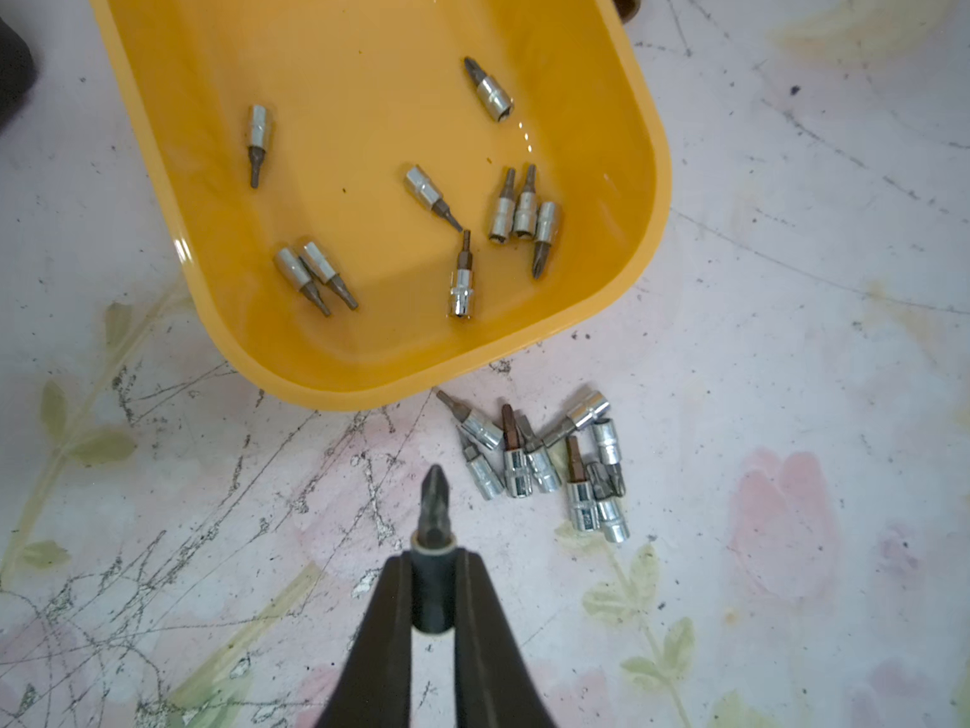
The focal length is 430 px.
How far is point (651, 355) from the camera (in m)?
0.206
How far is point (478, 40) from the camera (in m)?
0.210
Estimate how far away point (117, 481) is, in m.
0.192
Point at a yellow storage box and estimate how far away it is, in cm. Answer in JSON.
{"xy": [658, 165], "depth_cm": 14.3}
